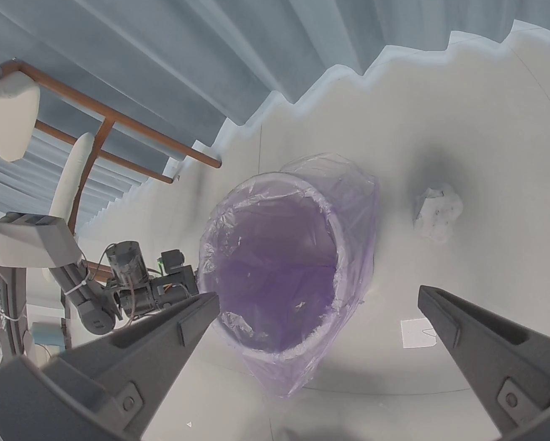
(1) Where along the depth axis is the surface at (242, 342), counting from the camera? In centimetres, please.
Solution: 25.7 cm, roughly.
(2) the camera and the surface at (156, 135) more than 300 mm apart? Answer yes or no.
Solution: yes
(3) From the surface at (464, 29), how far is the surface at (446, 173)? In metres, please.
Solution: I'd say 0.424 m.
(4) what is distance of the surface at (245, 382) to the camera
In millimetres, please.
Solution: Roughly 516 mm from the viewpoint.
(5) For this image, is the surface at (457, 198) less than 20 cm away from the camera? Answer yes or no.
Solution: no
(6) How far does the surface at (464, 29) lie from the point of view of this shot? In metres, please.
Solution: It's 0.279 m away.
